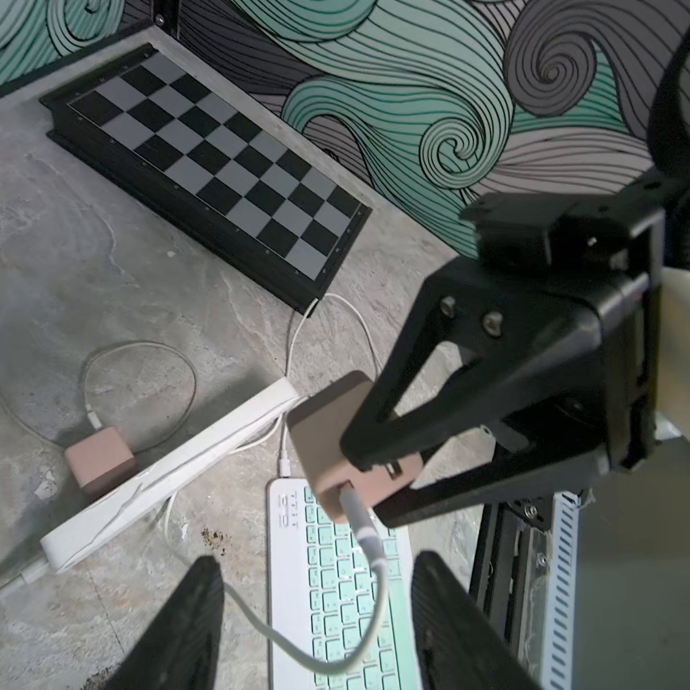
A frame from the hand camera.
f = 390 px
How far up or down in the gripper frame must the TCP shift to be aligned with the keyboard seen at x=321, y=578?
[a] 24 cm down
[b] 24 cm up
a
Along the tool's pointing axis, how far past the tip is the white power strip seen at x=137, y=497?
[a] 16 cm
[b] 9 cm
a
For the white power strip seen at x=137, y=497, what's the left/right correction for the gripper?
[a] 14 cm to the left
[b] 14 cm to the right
a
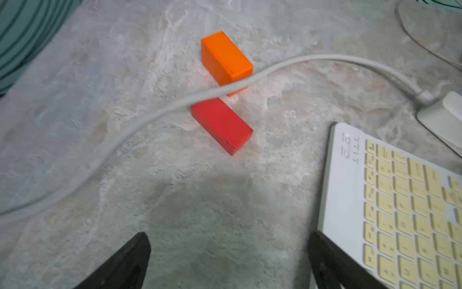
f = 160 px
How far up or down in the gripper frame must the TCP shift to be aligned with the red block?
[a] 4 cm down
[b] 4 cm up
b
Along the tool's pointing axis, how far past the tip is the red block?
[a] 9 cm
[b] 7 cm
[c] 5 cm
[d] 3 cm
a
